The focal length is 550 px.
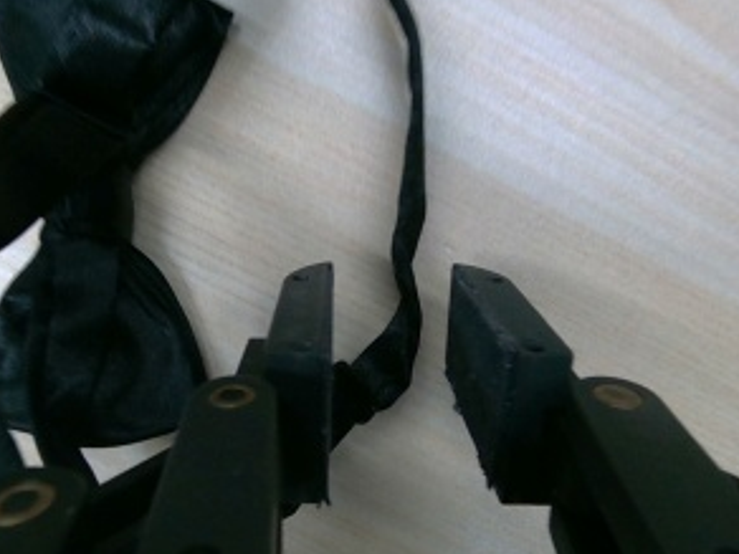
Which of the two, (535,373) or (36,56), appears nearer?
(535,373)

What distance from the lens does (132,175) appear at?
0.389 ft

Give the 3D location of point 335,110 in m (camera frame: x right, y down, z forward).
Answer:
(-0.008, -0.037, 0.122)

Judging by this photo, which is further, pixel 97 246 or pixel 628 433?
pixel 97 246

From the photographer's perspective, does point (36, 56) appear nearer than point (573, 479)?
No

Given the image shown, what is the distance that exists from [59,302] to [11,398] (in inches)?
0.93

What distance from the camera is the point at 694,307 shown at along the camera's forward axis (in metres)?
0.128

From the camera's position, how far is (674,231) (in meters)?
0.127

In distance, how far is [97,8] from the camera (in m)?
0.094

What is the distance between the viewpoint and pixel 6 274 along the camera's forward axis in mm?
119

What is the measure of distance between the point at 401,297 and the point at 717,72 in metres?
0.087

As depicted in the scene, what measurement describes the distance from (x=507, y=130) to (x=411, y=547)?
98 mm

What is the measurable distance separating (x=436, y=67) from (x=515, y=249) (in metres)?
0.044

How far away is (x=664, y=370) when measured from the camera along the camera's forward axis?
5.04 inches

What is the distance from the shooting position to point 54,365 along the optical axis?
110 millimetres

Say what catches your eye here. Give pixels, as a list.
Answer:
- bow tie [79, 264]

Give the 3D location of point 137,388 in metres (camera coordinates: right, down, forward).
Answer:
(-0.042, 0.020, 0.097)

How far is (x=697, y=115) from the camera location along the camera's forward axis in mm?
126
